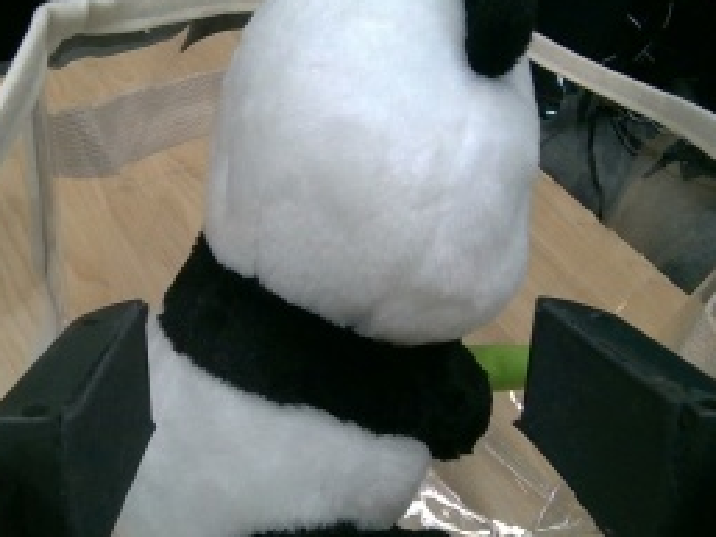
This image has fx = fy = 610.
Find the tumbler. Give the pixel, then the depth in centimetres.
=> Not in the image.
For this image, determine the depth of the panda near [352, 223].
=> ~14.3 centimeters.
